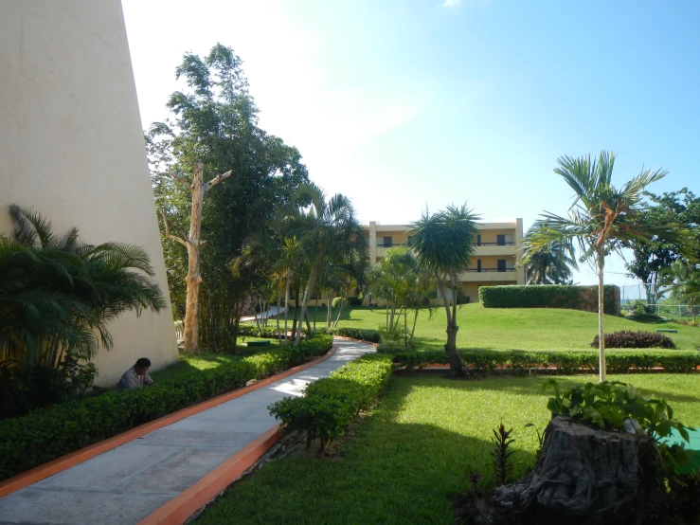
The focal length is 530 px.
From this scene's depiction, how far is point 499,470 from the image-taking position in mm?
4625

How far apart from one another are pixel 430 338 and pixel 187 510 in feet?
69.9

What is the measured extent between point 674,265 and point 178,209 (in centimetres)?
3089

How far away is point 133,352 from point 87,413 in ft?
16.7

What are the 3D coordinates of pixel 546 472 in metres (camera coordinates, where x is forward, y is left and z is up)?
(3.72, -1.38, -1.48)

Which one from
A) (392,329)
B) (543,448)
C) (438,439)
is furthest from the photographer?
(392,329)

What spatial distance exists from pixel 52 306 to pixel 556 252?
9285 mm

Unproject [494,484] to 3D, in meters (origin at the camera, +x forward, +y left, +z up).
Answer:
(4.68, -1.28, -1.97)

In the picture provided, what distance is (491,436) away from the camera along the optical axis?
697 cm

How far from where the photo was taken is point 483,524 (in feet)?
12.7

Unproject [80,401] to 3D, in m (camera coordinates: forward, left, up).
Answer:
(6.89, 3.51, -1.81)

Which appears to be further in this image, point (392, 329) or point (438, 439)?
point (392, 329)

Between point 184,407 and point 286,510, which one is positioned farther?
point 184,407

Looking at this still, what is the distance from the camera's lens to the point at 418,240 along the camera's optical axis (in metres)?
13.0

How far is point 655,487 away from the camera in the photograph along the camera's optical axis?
3.60 meters

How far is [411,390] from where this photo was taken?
11578 millimetres

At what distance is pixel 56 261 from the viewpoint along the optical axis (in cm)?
678

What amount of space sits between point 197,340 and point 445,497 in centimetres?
1254

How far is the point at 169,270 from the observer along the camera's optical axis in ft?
63.8

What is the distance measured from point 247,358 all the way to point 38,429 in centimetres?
661

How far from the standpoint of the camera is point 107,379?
10.2 metres

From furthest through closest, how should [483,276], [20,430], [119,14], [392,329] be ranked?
[483,276]
[392,329]
[119,14]
[20,430]
